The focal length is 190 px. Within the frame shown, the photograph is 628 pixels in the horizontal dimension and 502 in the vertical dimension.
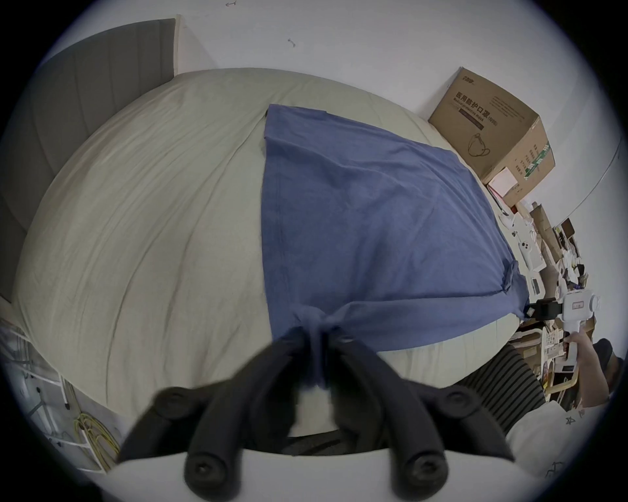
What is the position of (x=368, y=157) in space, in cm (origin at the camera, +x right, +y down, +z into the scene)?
(9.3, -16.2, 28.3)

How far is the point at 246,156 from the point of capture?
21.2 centimetres

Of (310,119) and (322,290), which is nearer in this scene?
(322,290)

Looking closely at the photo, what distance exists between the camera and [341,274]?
17.0 centimetres

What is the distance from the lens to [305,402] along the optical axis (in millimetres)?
111

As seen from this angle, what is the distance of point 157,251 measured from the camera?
12.9 cm

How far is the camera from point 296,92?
1.345 ft

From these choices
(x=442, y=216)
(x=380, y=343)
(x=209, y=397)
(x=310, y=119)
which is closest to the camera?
(x=209, y=397)

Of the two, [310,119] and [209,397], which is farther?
[310,119]

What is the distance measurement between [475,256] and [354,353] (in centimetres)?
33.0

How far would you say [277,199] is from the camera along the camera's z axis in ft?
0.622

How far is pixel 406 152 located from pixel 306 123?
0.232 metres

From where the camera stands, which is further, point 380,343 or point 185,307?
point 380,343

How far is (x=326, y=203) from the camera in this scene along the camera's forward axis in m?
0.205

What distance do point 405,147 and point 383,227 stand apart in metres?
0.293

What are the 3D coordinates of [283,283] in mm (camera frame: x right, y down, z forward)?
(-26, 26, 151)

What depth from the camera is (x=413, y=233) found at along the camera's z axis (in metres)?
0.222

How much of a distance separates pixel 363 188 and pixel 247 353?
230 millimetres

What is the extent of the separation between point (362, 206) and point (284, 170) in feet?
0.348

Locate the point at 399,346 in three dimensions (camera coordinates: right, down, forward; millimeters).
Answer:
(79, 87, 147)

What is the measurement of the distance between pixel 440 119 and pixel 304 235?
1.270 metres

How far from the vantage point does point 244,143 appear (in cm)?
22.5

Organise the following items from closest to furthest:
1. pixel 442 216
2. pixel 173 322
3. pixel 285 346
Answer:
pixel 285 346
pixel 173 322
pixel 442 216
